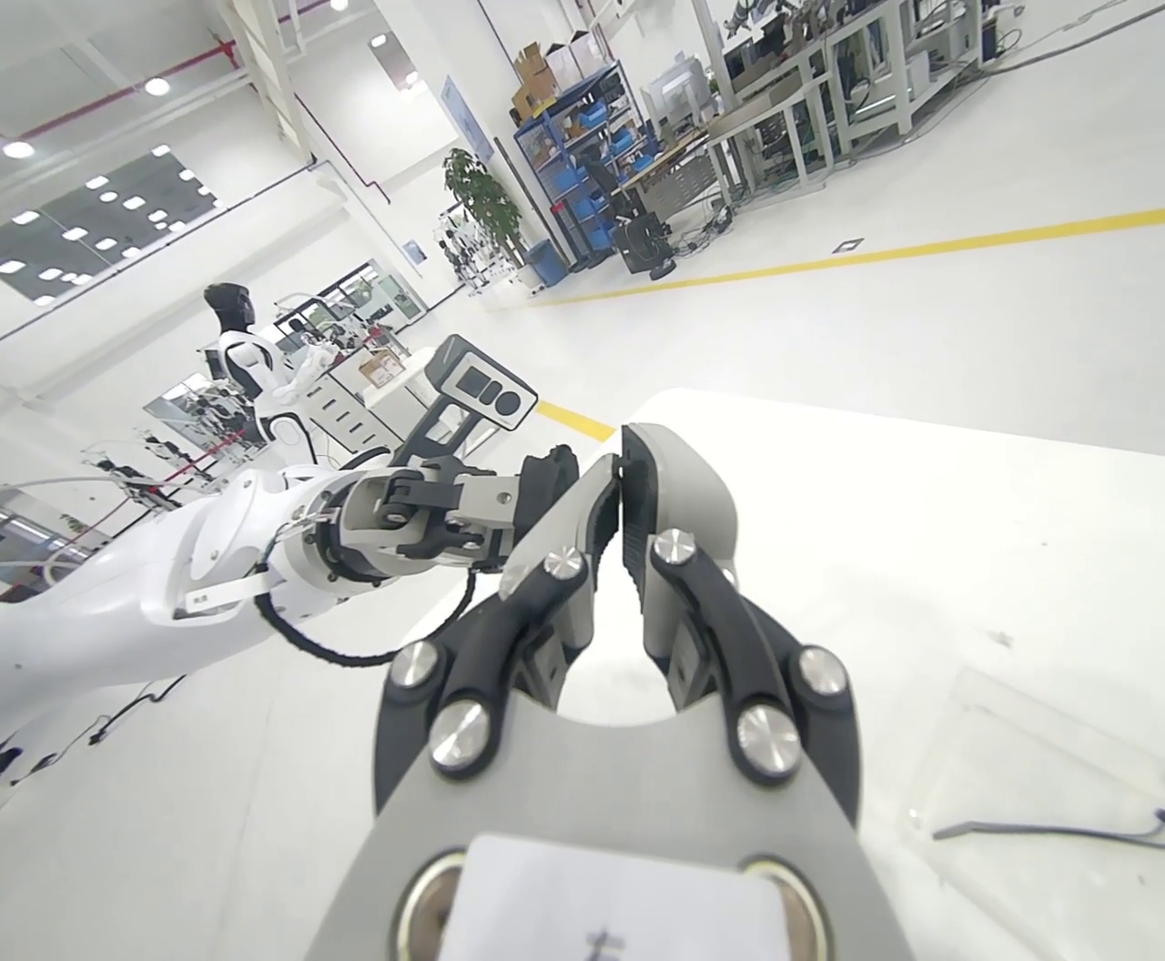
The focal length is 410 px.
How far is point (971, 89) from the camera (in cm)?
290.9
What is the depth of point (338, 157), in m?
5.213
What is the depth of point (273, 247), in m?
5.108
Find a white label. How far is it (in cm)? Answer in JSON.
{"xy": [620, 897], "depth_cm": 4.4}
